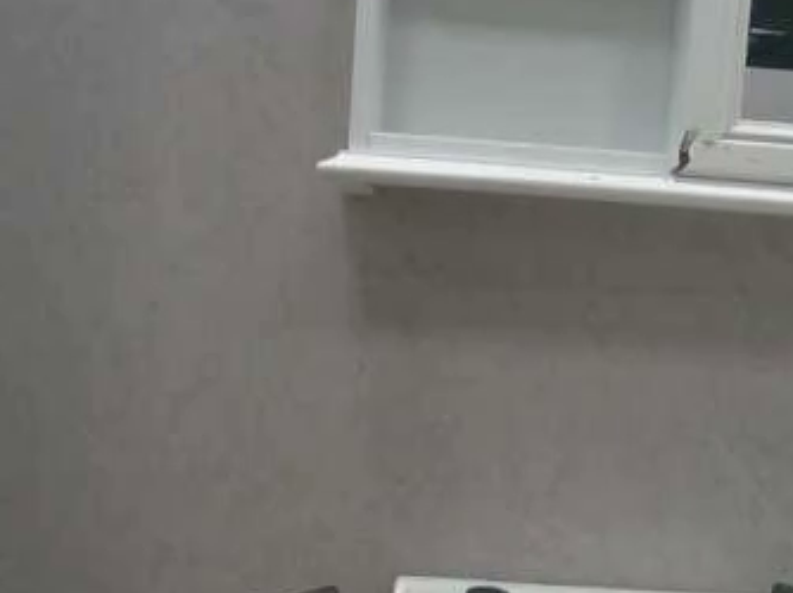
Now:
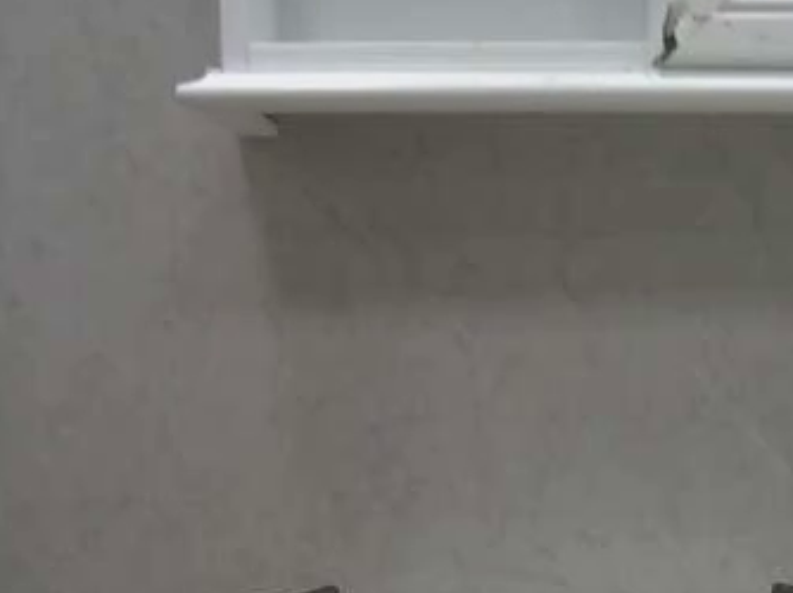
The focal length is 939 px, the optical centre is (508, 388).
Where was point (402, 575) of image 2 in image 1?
[443, 546]
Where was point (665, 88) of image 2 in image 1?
[679, 192]
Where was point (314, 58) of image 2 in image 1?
[418, 147]
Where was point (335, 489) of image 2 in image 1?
[396, 475]
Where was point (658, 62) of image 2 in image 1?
[675, 172]
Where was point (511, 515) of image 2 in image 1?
[532, 505]
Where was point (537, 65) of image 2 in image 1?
[585, 166]
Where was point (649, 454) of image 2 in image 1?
[644, 463]
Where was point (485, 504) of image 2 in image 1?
[513, 494]
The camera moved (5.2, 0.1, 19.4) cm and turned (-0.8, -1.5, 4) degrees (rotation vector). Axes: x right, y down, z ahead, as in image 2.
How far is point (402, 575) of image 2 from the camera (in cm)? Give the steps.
Match in image 1: (443, 546)
Lens distortion: small
With the camera's turn undone = (443, 546) rotated by (0.8, 1.5, -4) degrees = (478, 536)
Disparity in x = 478 - 402 = 76 px
Pixels from centre = 478 - 508 = -30 px
Depth = (focal length * move right - pixels from centre * move ahead) / disparity = (939 * 5.2 - (-30) * 19.4) / 76 = (4882.8 - (-582)) / 76 = 5464.8 / 76 = 71.9 cm
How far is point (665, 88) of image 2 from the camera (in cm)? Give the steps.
Match in image 1: (679, 192)
Lens distortion: small
With the camera's turn undone = (679, 192) rotated by (0.8, 1.5, -4) degrees = (690, 165)
Disparity in y = 165 - 88 = 77 px
Pixels from centre = 165 - 388 = -223 px
Depth = (focal length * move down - pixels from centre * move ahead) / disparity = (939 * 0.1 - (-223) * 19.4) / 77 = (93.9 - (-4326.2)) / 77 = 4420.1 / 77 = 57.4 cm
